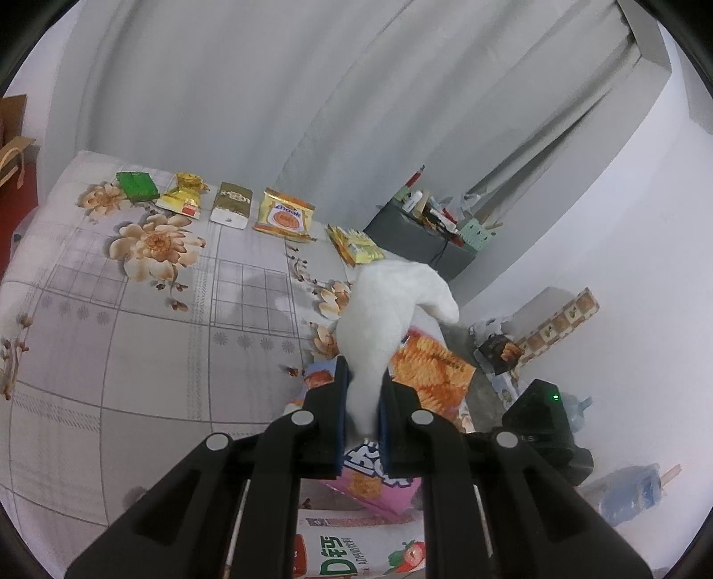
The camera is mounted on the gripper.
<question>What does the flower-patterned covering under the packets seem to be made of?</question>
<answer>It seems to be made of fabric.</answer>
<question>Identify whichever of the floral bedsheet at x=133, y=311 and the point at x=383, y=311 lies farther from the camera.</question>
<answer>The floral bedsheet</answer>
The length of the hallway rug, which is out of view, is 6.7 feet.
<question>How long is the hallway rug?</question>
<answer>The hallway rug is 6.7 feet long.</answer>
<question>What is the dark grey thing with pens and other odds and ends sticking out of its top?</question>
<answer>It is a storage container or organizer box.</answer>
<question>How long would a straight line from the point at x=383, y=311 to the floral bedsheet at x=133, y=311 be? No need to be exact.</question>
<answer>0.24 meters</answer>
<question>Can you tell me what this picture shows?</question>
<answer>A black gripper holds a white, soft-looking item above a flower-patterned cloth, with a row of small packets, some colourful snack packages and a dark container of odds and ends nearby.</answer>
